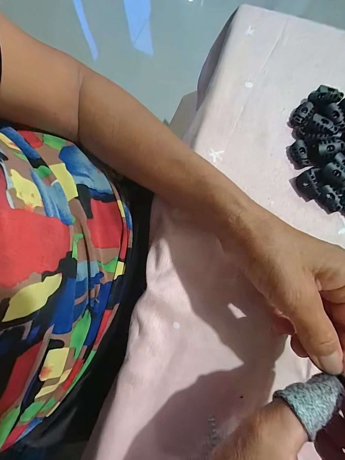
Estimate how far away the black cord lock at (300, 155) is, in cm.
23.8
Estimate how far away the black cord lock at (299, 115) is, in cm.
24.7
